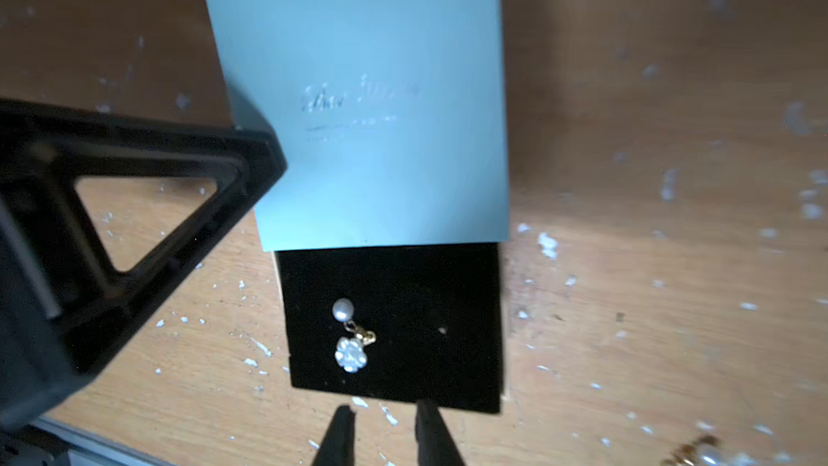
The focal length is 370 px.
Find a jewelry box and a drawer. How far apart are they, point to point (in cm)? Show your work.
Jewelry box: pixel (357, 32), depth ≈ 11.1 cm
Drawer: pixel (447, 287), depth ≈ 12.8 cm
Gap in the image plane ≈ 8.1 cm
Depth gap = 12.8 − 11.1 = 1.7 cm
Straight-line distance = √(gap in the image plane² + depth gap²) = √(8.1² + 1.7²) = 8.3 cm
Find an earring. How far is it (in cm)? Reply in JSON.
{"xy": [355, 344], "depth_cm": 14.3}
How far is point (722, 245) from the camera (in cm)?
13.3
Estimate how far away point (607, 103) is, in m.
0.130
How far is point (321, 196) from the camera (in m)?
0.129
